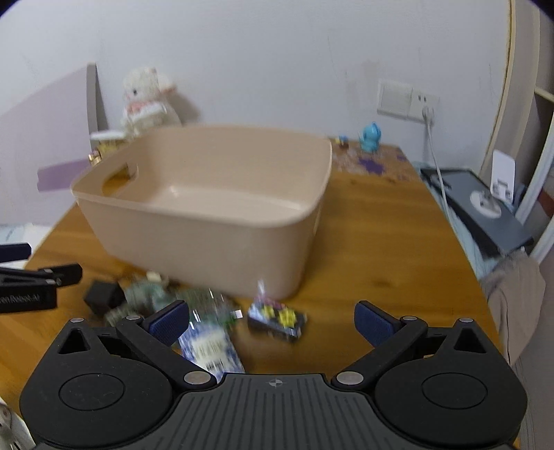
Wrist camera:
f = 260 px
Tell me the distance between the camera and the surface at x=356, y=39. I need it in inches.
around 17.5 inches
Is it the surface at x=119, y=87 or the surface at x=248, y=127 that's closer to the camera?
the surface at x=248, y=127
What's nearer the camera in this picture, the surface at x=354, y=268 or the surface at x=367, y=153?
the surface at x=354, y=268
What distance separates the surface at x=80, y=95 from the surface at x=367, y=153 in inches?
around 32.1 inches
Give the depth of the surface at x=80, y=95 relative to the camera. I need it in inches.
around 19.4 inches
Guess how far the surface at x=340, y=36 is from the lens. I need it in inches.
around 17.6 inches
